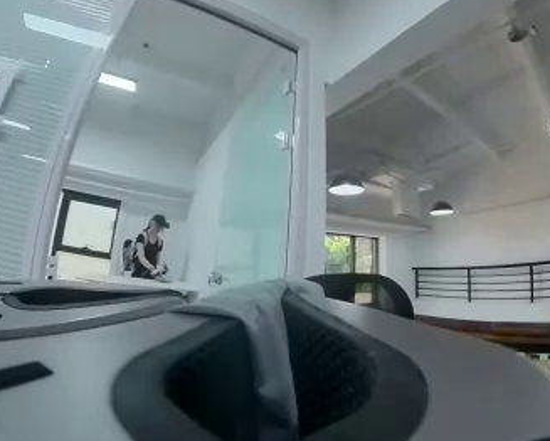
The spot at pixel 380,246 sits 607.3 centimeters from the camera.
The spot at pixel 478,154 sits 424.0 centimeters from the camera.
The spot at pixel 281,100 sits 127.2 centimeters from the camera.
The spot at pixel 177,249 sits 369.9 centimeters from the camera.
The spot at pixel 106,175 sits 307.1 centimeters from the camera.
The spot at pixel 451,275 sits 551.0 centimeters from the camera.
